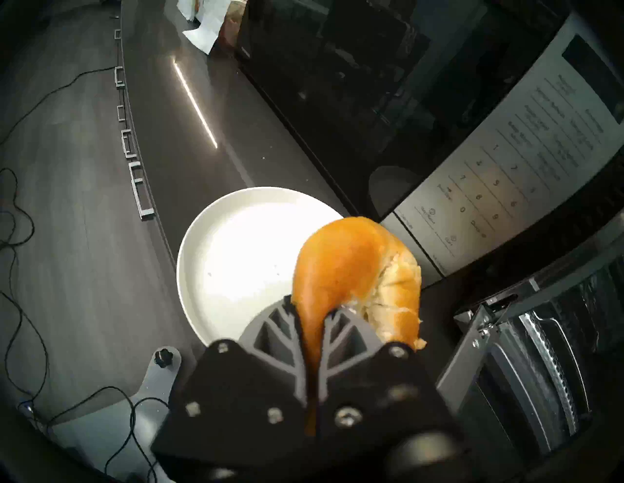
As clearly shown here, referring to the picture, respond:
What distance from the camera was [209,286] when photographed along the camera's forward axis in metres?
0.186

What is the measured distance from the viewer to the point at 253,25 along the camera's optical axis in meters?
0.338

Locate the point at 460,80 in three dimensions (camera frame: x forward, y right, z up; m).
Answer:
(0.164, 0.120, 0.123)

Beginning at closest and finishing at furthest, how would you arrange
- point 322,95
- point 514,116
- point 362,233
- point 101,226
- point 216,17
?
point 362,233 → point 514,116 → point 322,95 → point 216,17 → point 101,226

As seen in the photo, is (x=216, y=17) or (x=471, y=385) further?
(x=216, y=17)

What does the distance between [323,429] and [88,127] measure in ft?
6.373

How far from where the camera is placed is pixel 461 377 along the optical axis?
149mm

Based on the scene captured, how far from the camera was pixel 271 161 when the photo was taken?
0.995 ft

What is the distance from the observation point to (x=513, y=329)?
190 mm

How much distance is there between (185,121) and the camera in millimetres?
284

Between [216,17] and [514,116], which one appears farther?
[216,17]

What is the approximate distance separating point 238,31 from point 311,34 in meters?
0.233

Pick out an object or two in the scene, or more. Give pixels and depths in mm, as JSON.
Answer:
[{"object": "white plate", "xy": [233, 256], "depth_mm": 208}, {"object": "bagel", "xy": [340, 270], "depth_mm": 108}, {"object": "counter", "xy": [175, 142], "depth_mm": 260}]

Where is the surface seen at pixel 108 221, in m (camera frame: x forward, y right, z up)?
(0.982, -0.932, 0.066)

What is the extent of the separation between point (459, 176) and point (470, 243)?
0.192ft

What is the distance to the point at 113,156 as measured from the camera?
1.168 meters

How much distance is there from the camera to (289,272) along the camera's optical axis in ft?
0.734

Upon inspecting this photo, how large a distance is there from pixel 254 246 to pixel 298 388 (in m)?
0.170
